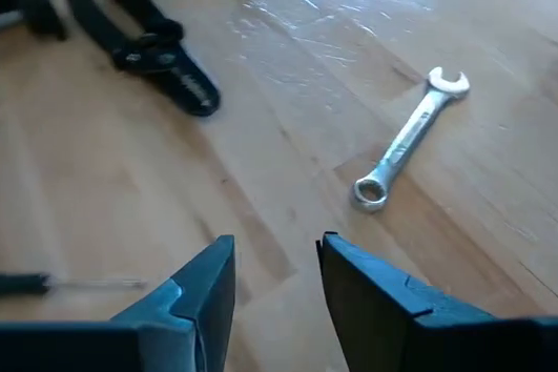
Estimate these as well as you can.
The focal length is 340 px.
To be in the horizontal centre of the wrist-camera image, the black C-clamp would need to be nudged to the right.
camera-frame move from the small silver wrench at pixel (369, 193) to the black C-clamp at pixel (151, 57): 11.7 centimeters left, 8.3 centimeters up and 4.4 centimeters forward
